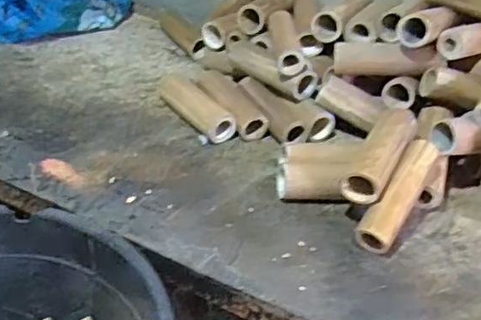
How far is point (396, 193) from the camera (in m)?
0.80
